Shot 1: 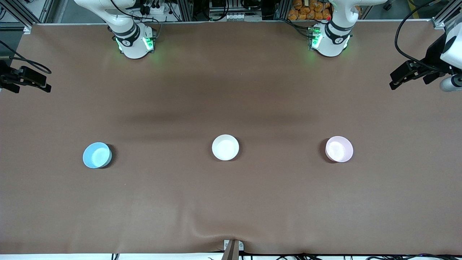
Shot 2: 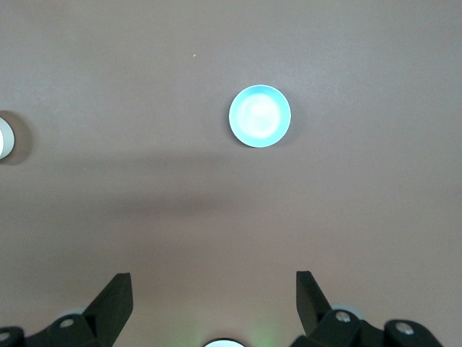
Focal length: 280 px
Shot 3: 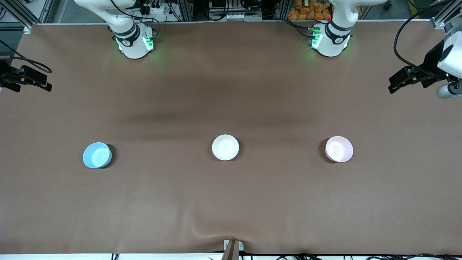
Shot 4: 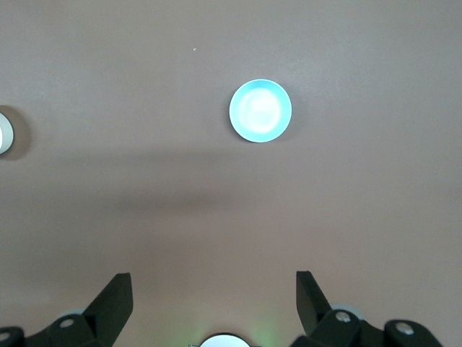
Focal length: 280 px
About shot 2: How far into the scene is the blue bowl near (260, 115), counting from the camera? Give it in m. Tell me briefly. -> Relative to the camera, the blue bowl near (260, 115) sits at a depth of 0.578 m.
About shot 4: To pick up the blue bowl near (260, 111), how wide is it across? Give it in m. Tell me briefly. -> Width-wise, the blue bowl near (260, 111) comes in at 0.124 m.
